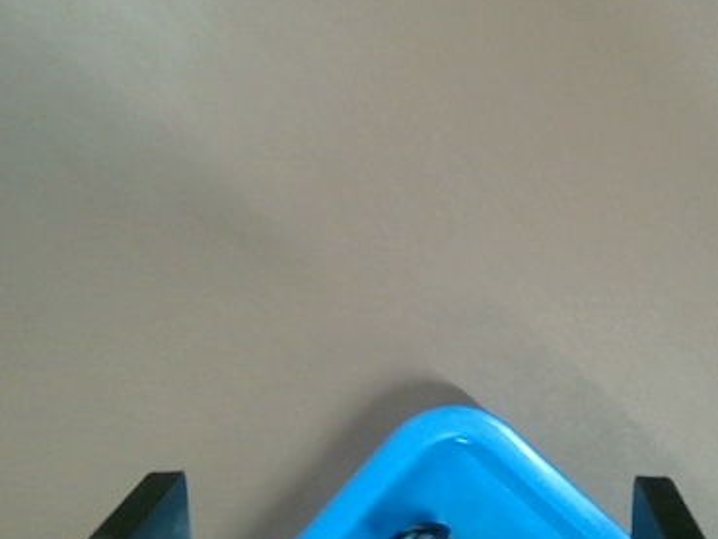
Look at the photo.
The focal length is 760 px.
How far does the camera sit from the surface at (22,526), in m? ~0.362 m.
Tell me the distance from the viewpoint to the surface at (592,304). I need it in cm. ~36.3 cm.
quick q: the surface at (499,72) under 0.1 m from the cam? No.
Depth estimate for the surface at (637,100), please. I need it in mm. ~360 mm.
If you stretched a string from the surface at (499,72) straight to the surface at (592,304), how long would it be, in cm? ~12.3 cm.
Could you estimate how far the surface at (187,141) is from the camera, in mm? ~356 mm.
